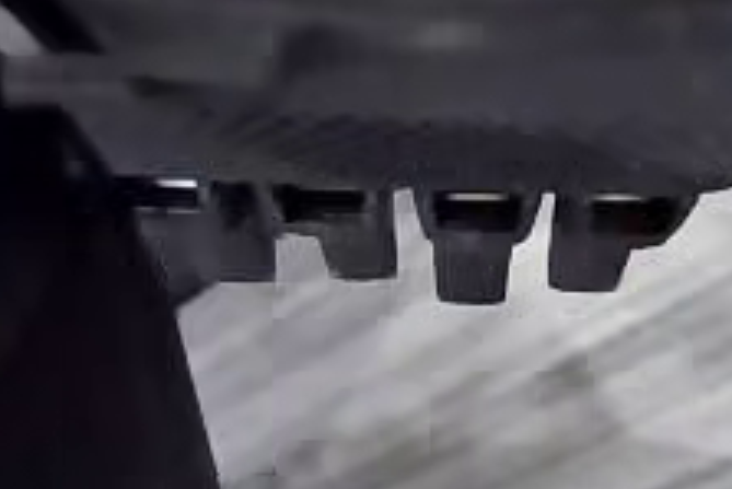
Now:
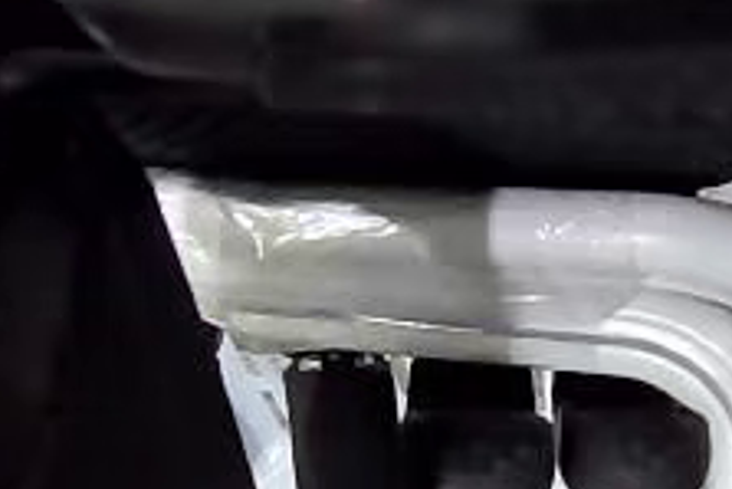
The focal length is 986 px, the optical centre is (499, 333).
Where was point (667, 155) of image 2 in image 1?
on the gripper
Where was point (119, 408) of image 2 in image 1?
on the gripper
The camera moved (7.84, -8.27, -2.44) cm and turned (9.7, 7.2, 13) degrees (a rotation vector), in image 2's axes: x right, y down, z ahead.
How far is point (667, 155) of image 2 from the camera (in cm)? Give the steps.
Match in image 1: it moves with the camera, so can't triangulate
Depth by eye ≈ 8.1 cm
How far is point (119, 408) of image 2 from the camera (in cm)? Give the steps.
Match in image 1: it moves with the camera, so can't triangulate
Depth by eye ≈ 6.5 cm
